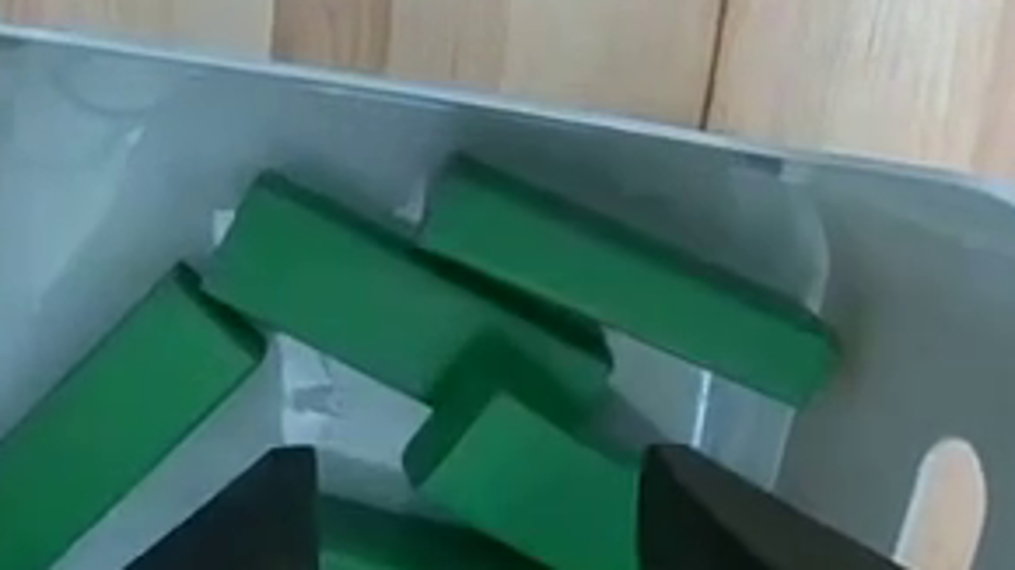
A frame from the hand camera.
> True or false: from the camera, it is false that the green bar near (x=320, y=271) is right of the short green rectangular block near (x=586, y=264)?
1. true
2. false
1
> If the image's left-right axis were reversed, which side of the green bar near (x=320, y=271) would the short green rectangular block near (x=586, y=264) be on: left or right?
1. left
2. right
1
